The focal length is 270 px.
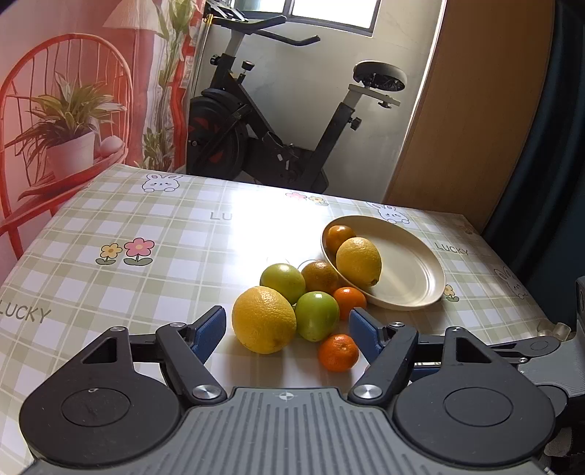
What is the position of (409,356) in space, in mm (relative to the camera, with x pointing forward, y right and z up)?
(77, 39, -36)

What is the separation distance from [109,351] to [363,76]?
37.48 inches

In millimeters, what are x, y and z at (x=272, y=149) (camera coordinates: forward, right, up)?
(890, -52, 332)

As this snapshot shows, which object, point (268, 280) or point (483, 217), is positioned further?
point (483, 217)

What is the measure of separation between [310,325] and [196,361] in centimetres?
17.6

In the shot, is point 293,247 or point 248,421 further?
point 293,247

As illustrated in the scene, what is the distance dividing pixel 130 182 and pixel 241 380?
404 mm

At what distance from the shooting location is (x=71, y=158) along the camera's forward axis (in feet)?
1.42

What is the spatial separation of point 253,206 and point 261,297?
238 millimetres

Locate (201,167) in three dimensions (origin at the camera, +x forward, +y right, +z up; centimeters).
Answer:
(123.6, -41.3, 38.1)

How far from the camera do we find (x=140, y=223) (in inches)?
13.61

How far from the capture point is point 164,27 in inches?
22.01

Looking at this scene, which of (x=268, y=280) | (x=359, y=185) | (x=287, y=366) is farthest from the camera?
(x=359, y=185)

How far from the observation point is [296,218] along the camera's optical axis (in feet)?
1.43

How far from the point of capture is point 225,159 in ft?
3.87

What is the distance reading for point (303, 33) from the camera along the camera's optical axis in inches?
39.02

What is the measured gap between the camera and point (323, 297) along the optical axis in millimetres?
252

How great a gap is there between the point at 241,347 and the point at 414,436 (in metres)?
0.21

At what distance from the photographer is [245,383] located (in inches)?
8.25

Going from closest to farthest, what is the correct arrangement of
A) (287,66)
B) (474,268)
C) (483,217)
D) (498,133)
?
(474,268), (498,133), (483,217), (287,66)

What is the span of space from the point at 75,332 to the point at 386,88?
1053 millimetres

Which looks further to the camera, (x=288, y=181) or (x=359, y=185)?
(x=359, y=185)

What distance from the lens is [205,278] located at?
0.30 meters
